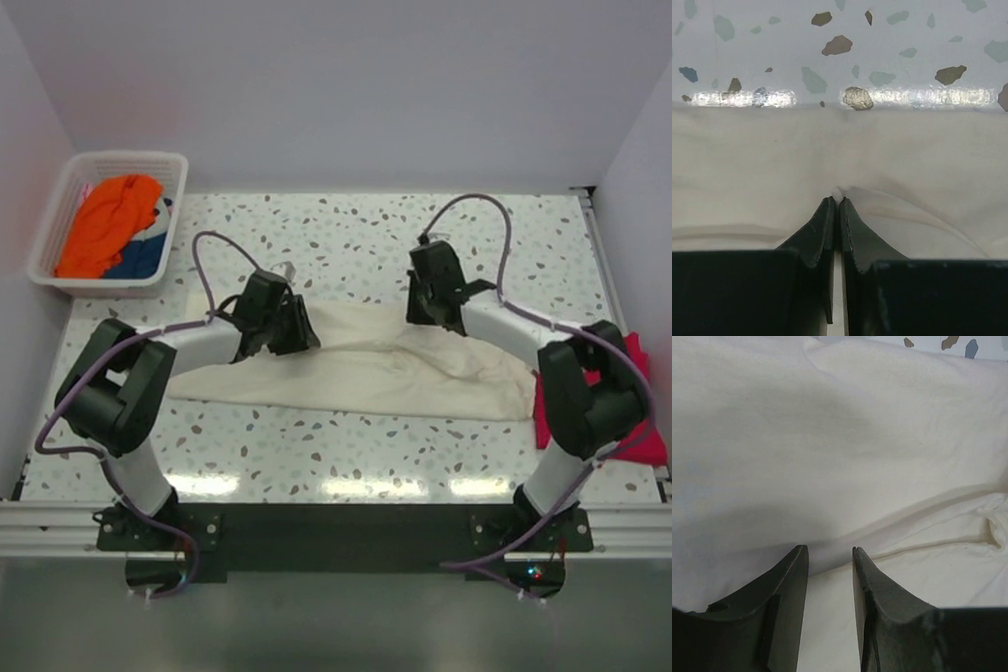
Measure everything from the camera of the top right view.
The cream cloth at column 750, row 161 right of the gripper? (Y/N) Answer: N
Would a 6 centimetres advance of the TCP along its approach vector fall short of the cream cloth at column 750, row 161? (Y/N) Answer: N
